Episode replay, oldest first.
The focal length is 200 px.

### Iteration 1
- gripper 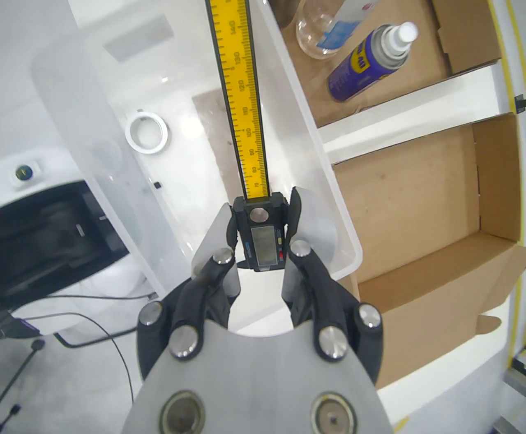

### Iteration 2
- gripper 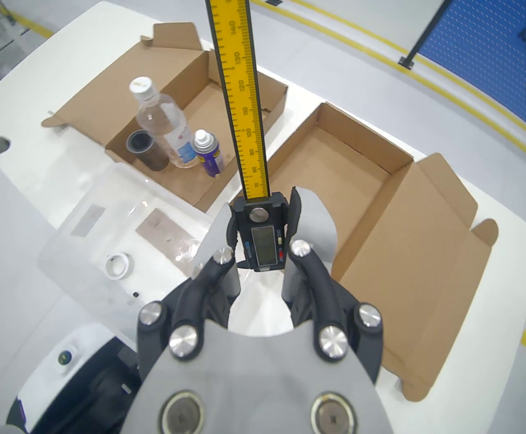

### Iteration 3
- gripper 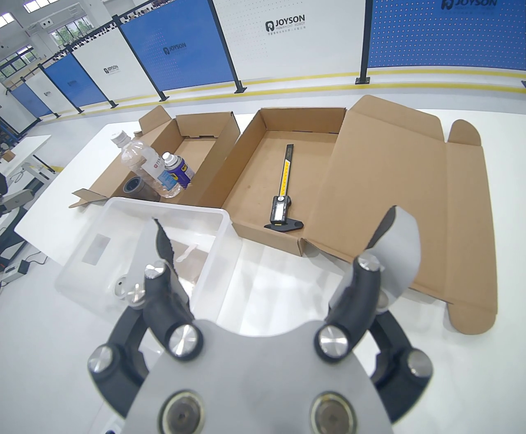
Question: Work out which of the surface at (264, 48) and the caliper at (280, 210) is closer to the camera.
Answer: caliper at (280, 210)

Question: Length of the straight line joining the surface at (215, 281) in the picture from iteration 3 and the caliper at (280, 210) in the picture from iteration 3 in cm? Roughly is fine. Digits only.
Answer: 17

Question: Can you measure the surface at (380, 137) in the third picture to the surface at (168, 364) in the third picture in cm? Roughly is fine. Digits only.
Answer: 45

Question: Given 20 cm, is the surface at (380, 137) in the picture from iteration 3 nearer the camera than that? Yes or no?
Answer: No

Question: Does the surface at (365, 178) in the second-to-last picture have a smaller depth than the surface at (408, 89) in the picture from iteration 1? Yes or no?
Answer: No

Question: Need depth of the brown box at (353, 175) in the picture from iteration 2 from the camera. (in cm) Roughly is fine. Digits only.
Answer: 42

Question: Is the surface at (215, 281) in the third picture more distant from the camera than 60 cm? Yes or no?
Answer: No

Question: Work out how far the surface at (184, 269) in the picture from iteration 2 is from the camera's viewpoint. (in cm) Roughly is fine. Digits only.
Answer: 36

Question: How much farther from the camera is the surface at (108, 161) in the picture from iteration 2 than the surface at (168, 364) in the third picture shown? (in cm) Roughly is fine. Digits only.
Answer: 37

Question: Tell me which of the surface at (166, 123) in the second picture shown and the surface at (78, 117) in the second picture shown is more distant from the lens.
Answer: surface at (78, 117) in the second picture shown

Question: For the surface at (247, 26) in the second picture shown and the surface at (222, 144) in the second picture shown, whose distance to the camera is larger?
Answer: surface at (222, 144) in the second picture shown

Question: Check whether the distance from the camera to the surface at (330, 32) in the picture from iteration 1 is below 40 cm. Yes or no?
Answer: Yes

